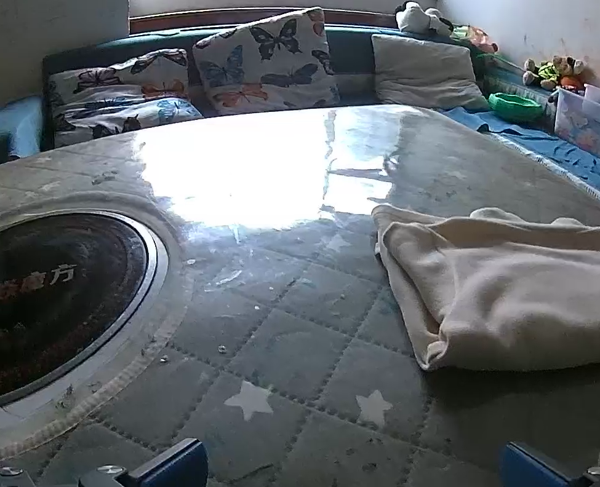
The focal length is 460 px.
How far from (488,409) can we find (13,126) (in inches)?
62.27

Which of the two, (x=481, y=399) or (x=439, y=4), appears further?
(x=439, y=4)

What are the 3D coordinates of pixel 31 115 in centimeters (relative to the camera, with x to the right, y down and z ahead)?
(-100.6, -52.5, 145.9)

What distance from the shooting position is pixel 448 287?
0.857 ft

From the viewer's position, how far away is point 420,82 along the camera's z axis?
7.263ft

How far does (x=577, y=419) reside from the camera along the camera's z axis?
199 mm

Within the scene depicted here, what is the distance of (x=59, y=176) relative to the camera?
1.606 feet

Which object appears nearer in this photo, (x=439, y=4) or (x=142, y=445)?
(x=142, y=445)

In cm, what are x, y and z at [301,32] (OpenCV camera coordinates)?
(-1.6, -99.2, 198.3)

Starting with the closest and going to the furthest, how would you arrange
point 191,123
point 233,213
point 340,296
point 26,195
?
1. point 340,296
2. point 233,213
3. point 26,195
4. point 191,123

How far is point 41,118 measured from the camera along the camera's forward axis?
1608 millimetres

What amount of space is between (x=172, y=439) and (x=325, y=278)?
0.153 meters

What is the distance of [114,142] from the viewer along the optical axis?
0.582 meters

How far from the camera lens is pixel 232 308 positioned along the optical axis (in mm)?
281

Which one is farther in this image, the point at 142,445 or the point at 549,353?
the point at 549,353

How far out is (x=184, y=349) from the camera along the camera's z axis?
0.818 ft

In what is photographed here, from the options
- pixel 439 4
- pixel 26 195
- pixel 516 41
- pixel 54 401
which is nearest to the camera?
pixel 54 401

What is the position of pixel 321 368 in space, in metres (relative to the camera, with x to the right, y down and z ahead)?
(0.011, 0.066, 0.237)

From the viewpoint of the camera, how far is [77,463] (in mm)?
181

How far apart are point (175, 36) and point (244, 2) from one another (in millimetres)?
875

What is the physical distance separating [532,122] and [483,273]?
2.137 metres

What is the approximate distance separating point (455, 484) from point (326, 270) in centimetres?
17.7

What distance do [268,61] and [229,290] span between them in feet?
6.179
